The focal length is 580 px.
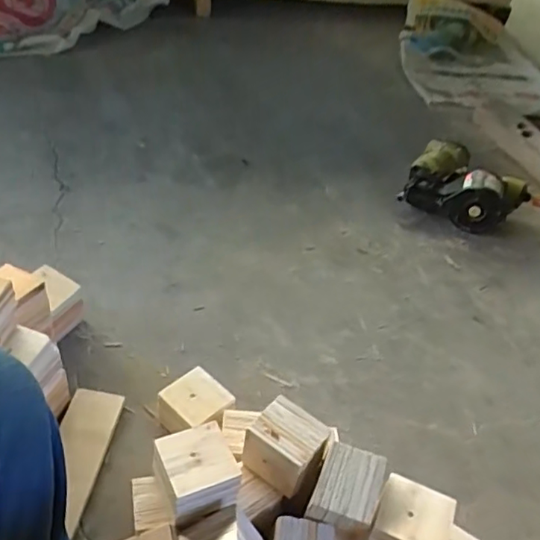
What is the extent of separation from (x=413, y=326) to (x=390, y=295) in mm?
108

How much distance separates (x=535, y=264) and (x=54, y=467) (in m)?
1.390

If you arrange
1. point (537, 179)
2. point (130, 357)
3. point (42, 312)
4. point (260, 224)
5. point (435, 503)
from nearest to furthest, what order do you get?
point (435, 503), point (42, 312), point (130, 357), point (260, 224), point (537, 179)

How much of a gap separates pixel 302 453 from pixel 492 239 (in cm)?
108.6

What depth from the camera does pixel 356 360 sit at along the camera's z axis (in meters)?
1.171

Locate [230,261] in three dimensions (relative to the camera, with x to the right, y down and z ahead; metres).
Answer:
(-0.100, -0.021, 1.444)

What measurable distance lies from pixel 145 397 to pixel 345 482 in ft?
1.392

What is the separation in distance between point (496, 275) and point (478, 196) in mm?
220

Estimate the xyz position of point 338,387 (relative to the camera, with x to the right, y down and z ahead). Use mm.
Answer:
(131, 224, 1096)

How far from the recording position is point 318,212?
67.57 inches

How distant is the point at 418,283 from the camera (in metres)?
1.420

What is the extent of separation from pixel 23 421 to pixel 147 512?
0.385 meters

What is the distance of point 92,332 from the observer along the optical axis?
113.6 centimetres

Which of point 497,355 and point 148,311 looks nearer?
point 148,311

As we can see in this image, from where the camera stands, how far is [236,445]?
860mm

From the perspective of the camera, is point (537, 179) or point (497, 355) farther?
point (537, 179)

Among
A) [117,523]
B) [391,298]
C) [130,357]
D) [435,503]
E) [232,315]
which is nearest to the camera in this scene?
[435,503]

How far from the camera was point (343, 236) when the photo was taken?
154.5cm

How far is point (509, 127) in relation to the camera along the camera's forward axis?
2233 millimetres

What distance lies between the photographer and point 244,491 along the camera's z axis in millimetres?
804

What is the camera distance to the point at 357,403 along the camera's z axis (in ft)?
3.531

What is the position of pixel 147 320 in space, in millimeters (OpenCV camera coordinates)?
(-241, 99, 1129)

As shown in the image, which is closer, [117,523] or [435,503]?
[435,503]
